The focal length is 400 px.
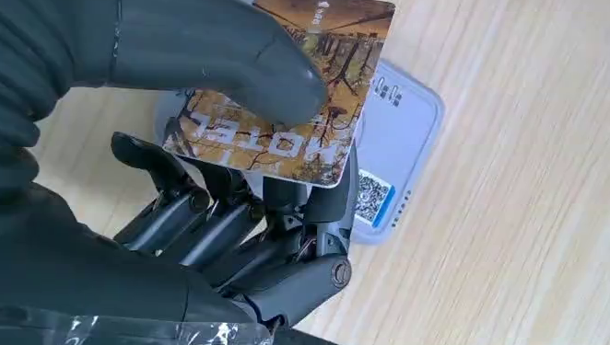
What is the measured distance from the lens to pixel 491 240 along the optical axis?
0.248 m

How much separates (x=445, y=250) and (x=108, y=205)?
0.619 ft

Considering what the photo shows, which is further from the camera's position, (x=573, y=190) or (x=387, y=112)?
(x=573, y=190)

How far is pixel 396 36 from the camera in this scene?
8.79 inches

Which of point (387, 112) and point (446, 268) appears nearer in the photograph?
point (387, 112)

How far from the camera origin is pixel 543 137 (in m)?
0.252

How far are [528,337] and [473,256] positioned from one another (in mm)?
74

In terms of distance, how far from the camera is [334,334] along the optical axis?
0.733ft

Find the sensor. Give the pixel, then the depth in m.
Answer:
[404,130], 0.195 m

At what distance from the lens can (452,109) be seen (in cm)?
23.5

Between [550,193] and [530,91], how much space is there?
2.70 inches

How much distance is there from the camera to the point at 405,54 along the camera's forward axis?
22.6 cm

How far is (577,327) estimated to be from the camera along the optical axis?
0.883 ft

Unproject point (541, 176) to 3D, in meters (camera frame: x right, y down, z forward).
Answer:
(0.154, 0.002, 0.254)

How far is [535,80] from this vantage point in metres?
0.248

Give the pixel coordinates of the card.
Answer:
(343,42)

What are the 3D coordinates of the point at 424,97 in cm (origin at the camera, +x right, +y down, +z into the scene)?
(6.0, -3.8, 19.9)

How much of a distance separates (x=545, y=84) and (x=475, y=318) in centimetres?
15.6
